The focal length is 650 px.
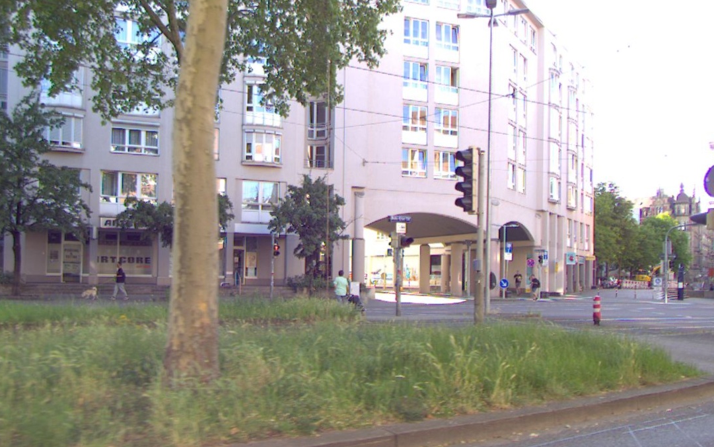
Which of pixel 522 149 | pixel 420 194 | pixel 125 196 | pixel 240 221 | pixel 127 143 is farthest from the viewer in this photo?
pixel 522 149

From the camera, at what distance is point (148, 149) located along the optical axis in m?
34.8

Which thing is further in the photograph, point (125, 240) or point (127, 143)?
point (125, 240)

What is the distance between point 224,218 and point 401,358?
99.8ft

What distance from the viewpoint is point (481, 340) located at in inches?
345

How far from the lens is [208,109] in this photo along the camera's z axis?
6.21 meters

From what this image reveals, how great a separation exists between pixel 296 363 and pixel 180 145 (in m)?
2.48

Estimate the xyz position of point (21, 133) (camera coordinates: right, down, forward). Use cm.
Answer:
(-1490, -387, 2753)

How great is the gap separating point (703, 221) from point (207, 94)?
9.79 metres

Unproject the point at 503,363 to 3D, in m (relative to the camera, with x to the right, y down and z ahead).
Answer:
(1.59, 1.48, 7.32)

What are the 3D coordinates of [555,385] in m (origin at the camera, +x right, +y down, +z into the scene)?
(2.09, 1.67, 7.16)

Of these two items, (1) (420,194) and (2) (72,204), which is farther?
(1) (420,194)

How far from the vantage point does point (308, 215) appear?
1291 inches

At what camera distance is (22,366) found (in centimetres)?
563

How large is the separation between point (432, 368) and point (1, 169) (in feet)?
83.5

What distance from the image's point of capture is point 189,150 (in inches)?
238

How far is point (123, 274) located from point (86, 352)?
2552 cm

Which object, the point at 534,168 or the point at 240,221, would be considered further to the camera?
the point at 534,168

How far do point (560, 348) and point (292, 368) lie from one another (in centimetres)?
380

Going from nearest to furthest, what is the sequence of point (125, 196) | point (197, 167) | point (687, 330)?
point (197, 167)
point (687, 330)
point (125, 196)

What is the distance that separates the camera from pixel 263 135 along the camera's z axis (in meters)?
37.4

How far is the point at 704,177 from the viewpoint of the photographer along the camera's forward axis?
42.1 feet

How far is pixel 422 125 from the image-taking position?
43.2 metres
